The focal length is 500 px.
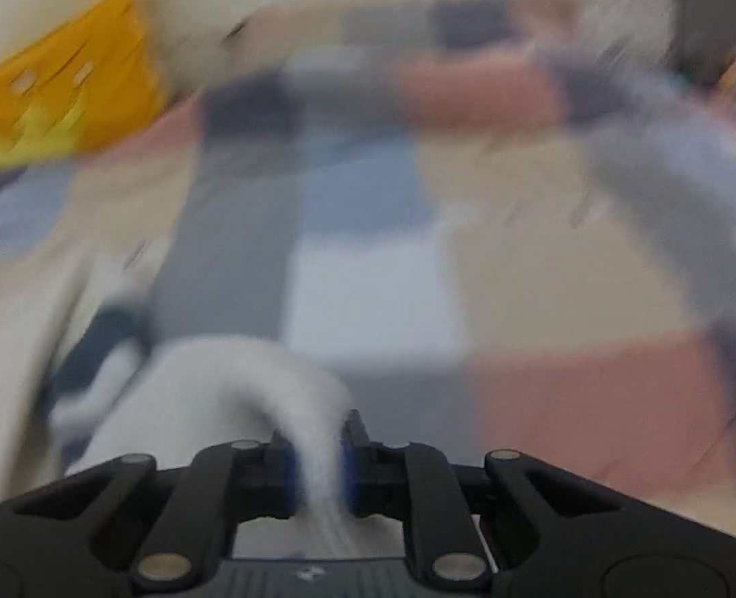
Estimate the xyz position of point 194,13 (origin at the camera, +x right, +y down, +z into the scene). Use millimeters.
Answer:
(-361, -626, 927)

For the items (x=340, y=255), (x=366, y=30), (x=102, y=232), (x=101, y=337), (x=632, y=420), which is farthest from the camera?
(x=366, y=30)

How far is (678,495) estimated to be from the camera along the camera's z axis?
12.15 inches

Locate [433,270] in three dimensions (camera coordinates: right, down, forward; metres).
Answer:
(0.071, -0.031, 0.544)

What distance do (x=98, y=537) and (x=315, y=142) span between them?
0.747 meters

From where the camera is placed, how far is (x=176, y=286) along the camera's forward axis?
1.803 ft

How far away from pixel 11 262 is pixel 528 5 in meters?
1.091

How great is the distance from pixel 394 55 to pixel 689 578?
2.863ft

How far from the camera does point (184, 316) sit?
20.21 inches

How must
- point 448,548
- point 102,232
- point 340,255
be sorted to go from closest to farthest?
point 448,548, point 340,255, point 102,232

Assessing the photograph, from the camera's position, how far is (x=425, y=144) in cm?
73.8

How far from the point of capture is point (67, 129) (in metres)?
0.884

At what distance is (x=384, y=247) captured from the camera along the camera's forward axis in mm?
578

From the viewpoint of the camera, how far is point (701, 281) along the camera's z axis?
462 mm

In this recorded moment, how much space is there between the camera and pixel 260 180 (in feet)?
2.345

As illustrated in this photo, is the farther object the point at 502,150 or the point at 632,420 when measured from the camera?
the point at 502,150

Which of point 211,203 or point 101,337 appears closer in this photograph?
point 101,337

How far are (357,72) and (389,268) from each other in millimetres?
375

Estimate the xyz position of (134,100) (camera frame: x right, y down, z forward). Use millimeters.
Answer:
(-475, -419, 913)

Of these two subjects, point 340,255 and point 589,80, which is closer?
point 340,255

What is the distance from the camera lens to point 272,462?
94 millimetres

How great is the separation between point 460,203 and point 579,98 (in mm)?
312

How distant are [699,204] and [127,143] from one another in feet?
3.141
